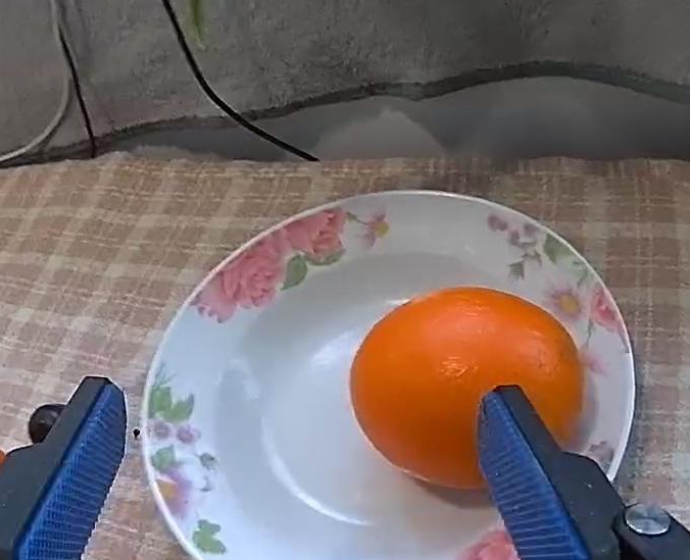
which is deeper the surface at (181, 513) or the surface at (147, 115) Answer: The surface at (147, 115), by depth.
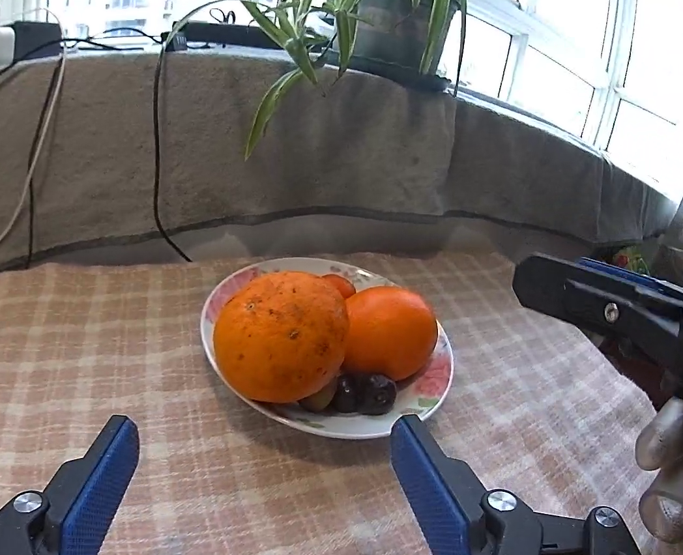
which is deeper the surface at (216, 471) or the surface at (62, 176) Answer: The surface at (62, 176), by depth.
